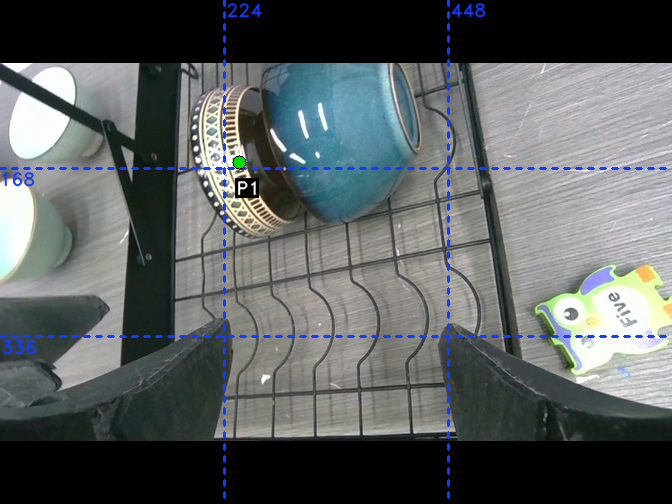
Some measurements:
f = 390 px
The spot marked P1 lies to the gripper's left.
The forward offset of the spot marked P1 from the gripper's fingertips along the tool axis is 0.13 m.
